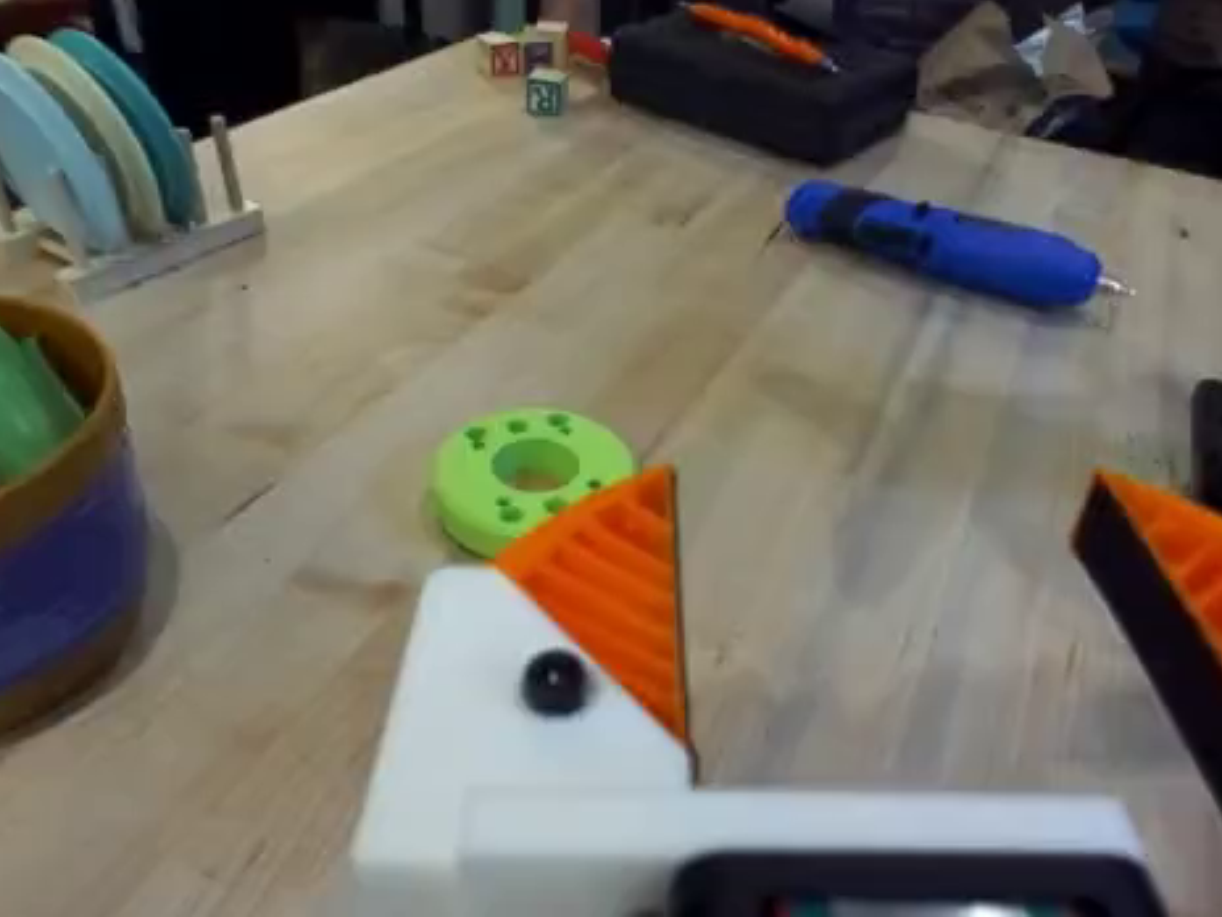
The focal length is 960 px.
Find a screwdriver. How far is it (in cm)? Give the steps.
Location: (949, 243)
Edges: (783, 205), (1128, 292)
Size in pixels = sqrt((1128 - 783)**2 + (292 - 205)**2) = 356 px
Physical size ~ 24.2 cm
Distance = focal length * physical size / size in pixels = 960 * 24.2 / 356 = 65.3 cm
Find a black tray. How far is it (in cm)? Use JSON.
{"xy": [757, 75], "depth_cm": 76.7}
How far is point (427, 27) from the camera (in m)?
2.958
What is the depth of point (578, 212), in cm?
67.6
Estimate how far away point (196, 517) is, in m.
0.402
